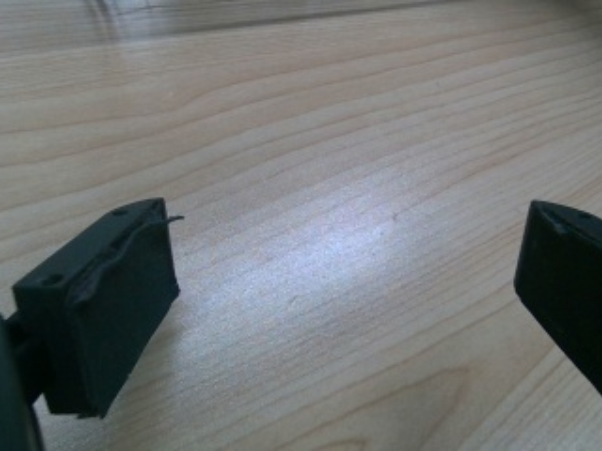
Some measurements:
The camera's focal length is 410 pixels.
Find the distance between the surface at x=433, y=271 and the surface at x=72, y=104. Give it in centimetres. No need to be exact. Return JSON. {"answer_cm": 14}
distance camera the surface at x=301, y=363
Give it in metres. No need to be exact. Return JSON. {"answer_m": 0.12}
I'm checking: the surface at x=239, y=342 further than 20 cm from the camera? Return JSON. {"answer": false}
